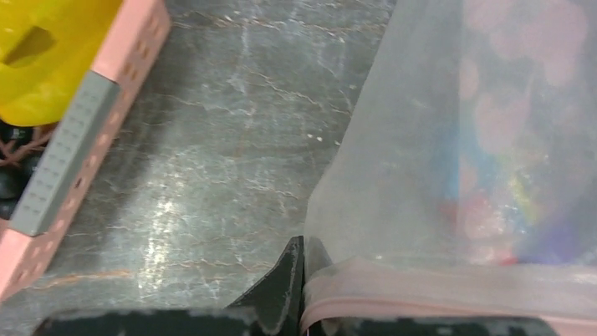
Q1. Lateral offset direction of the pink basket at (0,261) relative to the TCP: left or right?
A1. Left, judging by the image.

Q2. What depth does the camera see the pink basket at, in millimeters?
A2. About 158mm from the camera.

